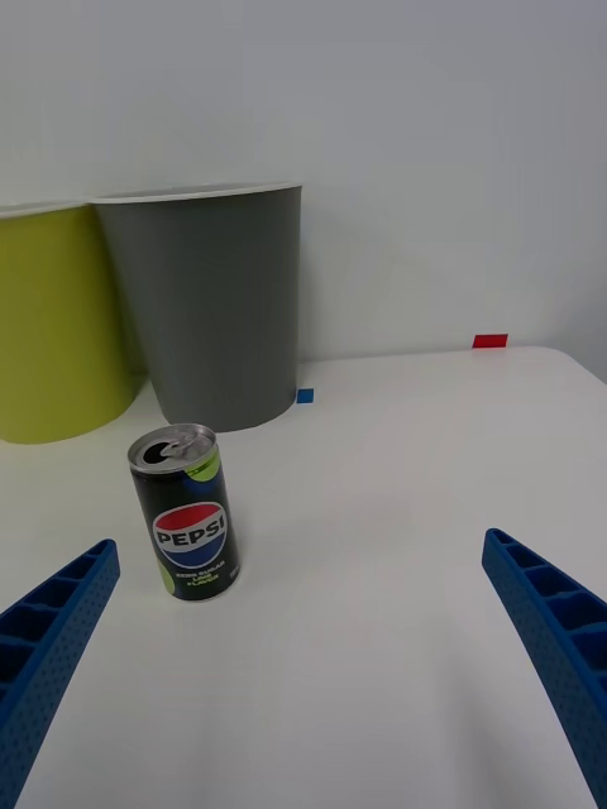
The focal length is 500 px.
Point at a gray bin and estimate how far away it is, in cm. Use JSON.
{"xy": [211, 298], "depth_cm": 44.2}
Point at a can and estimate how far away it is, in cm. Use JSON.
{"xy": [180, 484], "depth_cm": 27.5}
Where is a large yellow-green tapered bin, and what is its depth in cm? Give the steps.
Location: (62, 344)
Endpoints: (66, 204), (66, 437)
Apparent size = 437 - 204 = 233 px
Actual size ≈ 23.5 cm
Distance = focal length · actual size / apparent size = 500 · 23.5 / 233 = 50.4 cm
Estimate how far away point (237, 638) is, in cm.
29.0
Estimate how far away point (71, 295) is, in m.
0.478
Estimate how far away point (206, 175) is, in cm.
56.6
